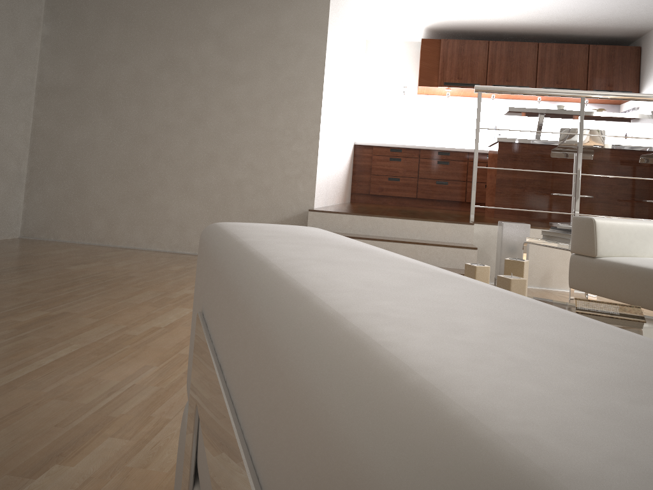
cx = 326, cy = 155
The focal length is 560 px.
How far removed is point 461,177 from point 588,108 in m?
2.10

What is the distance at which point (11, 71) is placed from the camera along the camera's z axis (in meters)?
4.50

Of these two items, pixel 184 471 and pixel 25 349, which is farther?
pixel 25 349

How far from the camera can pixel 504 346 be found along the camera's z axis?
189mm

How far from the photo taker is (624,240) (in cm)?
290

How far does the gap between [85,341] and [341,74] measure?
3939 mm

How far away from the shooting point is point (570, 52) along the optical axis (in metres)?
7.08

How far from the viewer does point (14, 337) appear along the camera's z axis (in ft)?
6.63

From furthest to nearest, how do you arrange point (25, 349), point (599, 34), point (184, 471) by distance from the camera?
point (599, 34) → point (25, 349) → point (184, 471)

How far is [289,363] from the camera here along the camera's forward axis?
0.71ft

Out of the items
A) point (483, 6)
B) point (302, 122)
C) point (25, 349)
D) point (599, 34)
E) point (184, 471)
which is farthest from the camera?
point (599, 34)

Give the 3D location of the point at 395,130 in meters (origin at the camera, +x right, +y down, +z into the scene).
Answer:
(0.98, -0.36, 7.95)

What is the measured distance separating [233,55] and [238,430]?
4463 mm

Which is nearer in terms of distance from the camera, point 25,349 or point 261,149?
point 25,349

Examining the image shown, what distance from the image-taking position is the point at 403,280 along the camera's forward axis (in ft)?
1.02

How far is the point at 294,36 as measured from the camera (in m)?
4.52

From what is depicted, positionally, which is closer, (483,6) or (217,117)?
(217,117)

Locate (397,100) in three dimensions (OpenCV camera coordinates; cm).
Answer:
(102, -79, 798)

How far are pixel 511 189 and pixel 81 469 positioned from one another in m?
4.87

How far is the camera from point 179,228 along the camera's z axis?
4546 mm

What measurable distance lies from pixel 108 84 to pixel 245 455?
487 centimetres

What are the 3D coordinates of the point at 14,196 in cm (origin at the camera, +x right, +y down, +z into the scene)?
(-259, 34, 464)

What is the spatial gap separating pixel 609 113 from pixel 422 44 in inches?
109
